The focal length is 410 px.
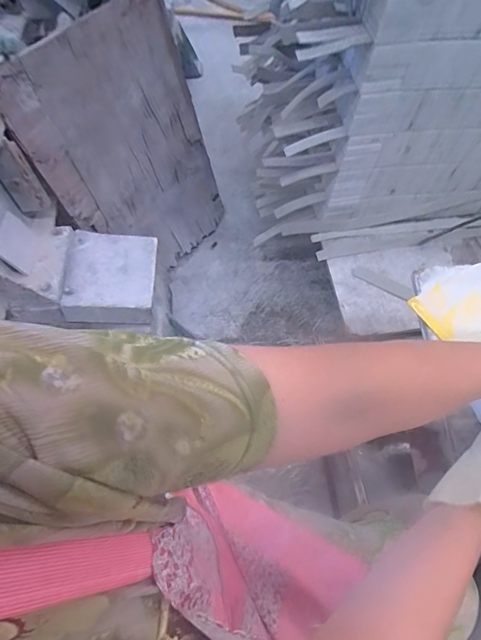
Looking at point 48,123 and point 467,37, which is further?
point 48,123

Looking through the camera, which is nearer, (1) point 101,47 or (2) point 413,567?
(2) point 413,567

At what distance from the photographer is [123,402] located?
0.170 metres

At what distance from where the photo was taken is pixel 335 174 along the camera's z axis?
4.155 feet

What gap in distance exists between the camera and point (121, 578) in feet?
0.639

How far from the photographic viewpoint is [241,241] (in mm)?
1728

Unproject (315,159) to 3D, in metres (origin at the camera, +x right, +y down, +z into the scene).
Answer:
(0.234, -0.468, 1.256)

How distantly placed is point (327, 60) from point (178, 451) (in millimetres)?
1238

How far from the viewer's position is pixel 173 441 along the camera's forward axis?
0.574 feet

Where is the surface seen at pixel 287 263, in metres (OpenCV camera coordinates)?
(0.199, -0.216, 1.654)

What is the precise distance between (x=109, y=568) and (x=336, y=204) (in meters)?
1.282

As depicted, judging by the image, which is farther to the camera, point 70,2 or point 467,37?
point 70,2

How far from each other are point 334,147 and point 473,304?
81.8 cm

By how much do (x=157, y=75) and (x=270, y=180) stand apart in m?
0.428

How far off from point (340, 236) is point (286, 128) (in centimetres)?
35.7

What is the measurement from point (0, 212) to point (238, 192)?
38.24 inches

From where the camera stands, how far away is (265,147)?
1588 mm

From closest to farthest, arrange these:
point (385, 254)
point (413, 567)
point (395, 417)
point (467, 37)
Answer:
1. point (395, 417)
2. point (413, 567)
3. point (467, 37)
4. point (385, 254)

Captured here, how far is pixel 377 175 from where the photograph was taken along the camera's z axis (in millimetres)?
1250

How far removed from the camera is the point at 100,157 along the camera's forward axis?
1.295m

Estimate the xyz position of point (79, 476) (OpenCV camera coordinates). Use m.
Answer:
(-0.060, 0.060, 0.158)

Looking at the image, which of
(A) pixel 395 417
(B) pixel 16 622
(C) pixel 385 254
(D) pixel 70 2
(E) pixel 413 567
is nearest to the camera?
(B) pixel 16 622

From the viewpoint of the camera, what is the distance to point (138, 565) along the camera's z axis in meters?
0.206
